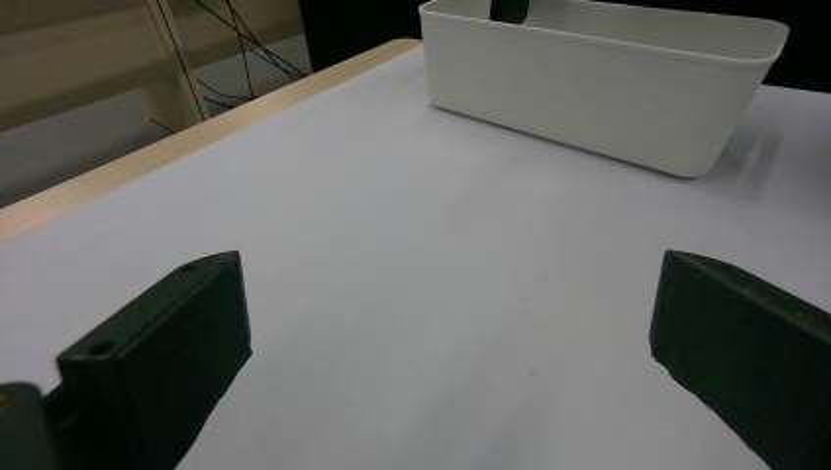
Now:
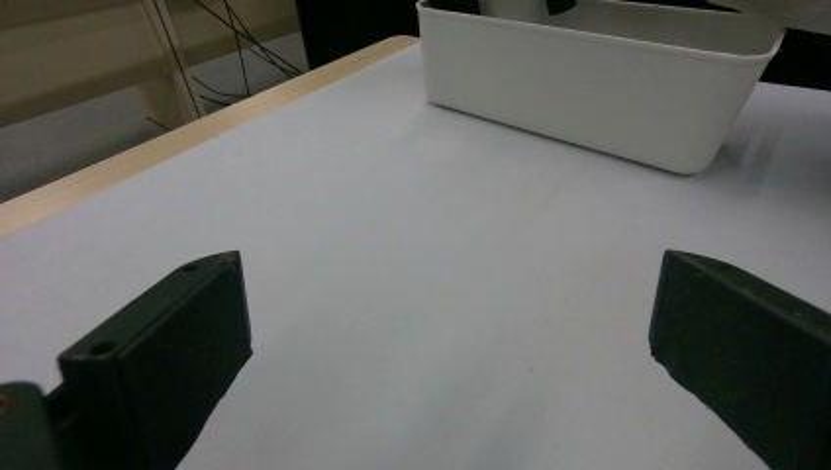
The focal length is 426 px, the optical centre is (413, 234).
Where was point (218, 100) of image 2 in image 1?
[222, 102]
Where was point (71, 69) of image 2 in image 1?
[77, 71]
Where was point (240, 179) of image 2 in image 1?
[243, 181]
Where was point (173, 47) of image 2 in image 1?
[177, 50]
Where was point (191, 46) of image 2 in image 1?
[195, 48]
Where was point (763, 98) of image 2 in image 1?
[764, 101]
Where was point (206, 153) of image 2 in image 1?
[210, 155]
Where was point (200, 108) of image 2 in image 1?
[204, 110]
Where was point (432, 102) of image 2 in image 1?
[434, 105]
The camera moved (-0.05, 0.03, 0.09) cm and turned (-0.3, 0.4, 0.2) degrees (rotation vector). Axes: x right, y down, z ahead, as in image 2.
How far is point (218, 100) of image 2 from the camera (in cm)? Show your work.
Match in image 1: (222, 102)
Lens distortion: small
Corrected for the turn = (222, 102) rotated by (0.3, -0.4, -0.2) degrees = (218, 100)
Disparity in x = 218 - 218 = 0 px, too small to triangulate
Estimated depth ≈ 178.5 cm
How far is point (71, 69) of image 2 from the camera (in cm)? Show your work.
Match in image 1: (77, 71)
Lens distortion: small
Corrected for the turn = (77, 71) rotated by (0.3, -0.4, -0.2) degrees = (71, 69)
Disparity in x = 71 - 71 = 0 px, too small to triangulate
Estimated depth ≈ 130.0 cm
